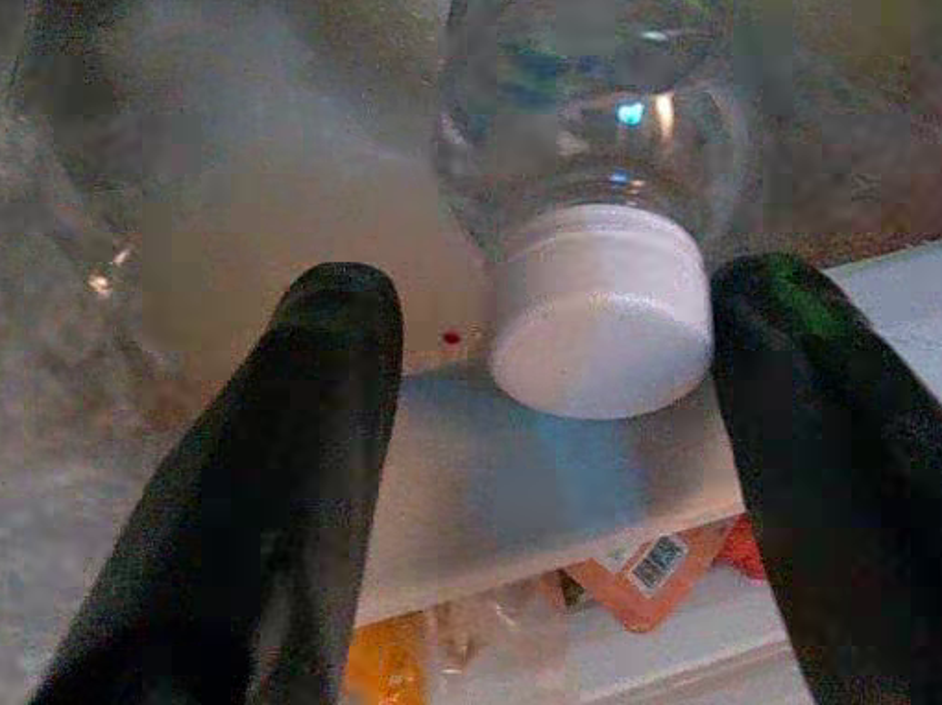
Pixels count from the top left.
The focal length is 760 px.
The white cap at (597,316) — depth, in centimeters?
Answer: 8.7 cm
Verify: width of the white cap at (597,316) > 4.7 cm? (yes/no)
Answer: no
